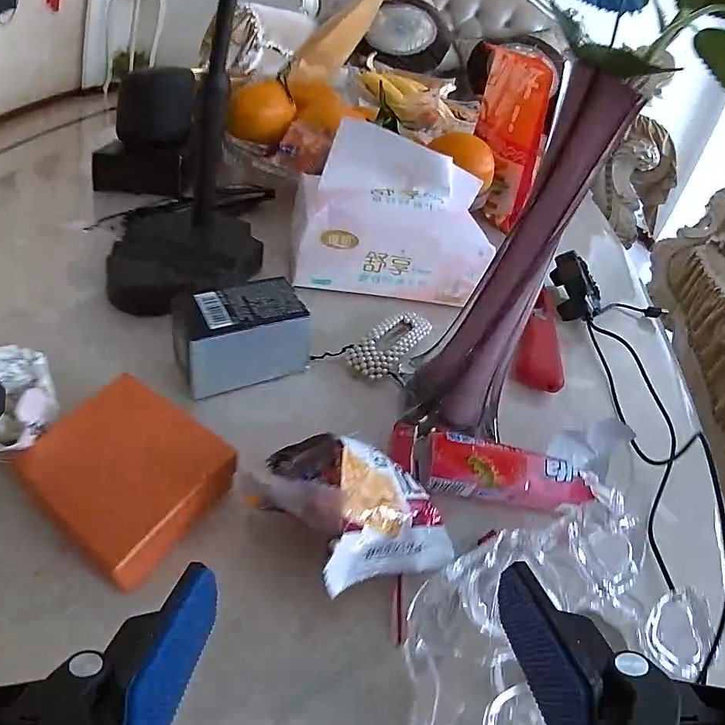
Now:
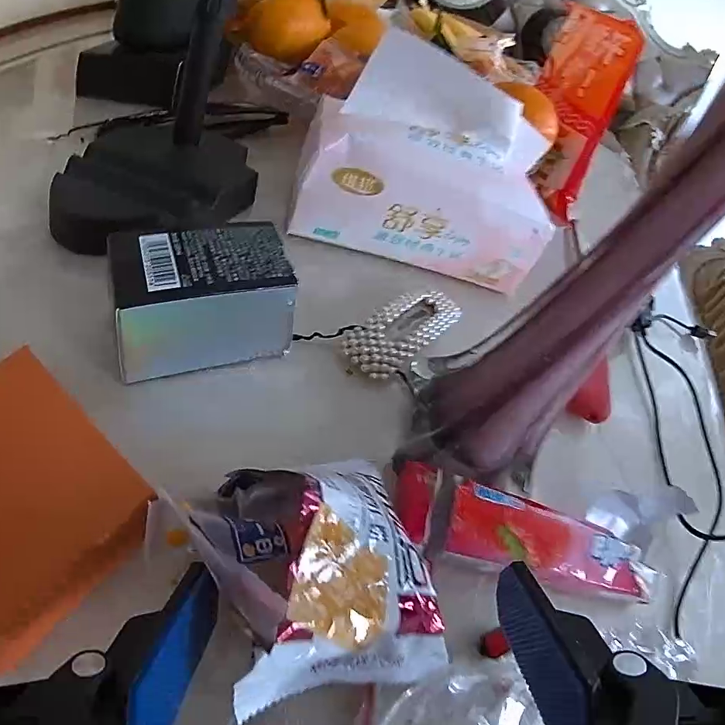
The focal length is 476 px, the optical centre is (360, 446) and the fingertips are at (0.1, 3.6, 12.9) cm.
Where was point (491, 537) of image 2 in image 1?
[463, 465]
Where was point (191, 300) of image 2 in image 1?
[241, 332]
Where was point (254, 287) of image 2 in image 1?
[281, 320]
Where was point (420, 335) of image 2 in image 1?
[403, 344]
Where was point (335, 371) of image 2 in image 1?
[344, 377]
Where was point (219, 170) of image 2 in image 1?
[232, 243]
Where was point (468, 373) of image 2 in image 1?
[436, 360]
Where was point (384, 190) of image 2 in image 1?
[360, 243]
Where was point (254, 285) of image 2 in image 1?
[281, 318]
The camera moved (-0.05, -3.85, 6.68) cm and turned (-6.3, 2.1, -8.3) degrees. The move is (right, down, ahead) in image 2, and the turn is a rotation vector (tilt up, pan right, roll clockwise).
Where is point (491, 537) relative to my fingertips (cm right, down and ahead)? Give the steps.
In image 1: (463, 465)
Lens distortion: small
With the camera's turn undone = (463, 465) rotated by (6.3, -2.1, 8.3) degrees = (445, 426)
Parallax in y = 426 - 537 = -111 px
Pixels from centre = 426 - 446 = -20 px
Depth = (focal length * move down - pixels from centre * move ahead) / parallax = (476 * (-3.85) - (-20) * 6.68) / (-111) = (-1832.6 - (-133.6)) / (-111) = -1699 / (-111) = 15.3 cm
Right of the camera ≈ 4.4 cm
Down from the camera ≈ 3.0 cm
Offset = (right, down, depth) - fingertips = (4.4, 3.0, 15.3) - (0.1, 3.6, 12.9) = (4.3, -0.6, 2.4) cm
If I closed now, would that point be between the fingertips? no
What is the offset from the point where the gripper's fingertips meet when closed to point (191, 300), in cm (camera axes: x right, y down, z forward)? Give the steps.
In image 1: (241, 332)
Lens distortion: too large to triangulate
Depth by eye ≈ 13.7 cm
Right of the camera ≈ -5.2 cm
Down from the camera ≈ -4.5 cm
Offset = (right, down, depth) - fingertips = (-5.2, -4.5, 13.7) - (0.1, 3.6, 12.9) = (-5.3, -8.1, 0.8) cm
If I closed now, would that point be between the fingertips? no
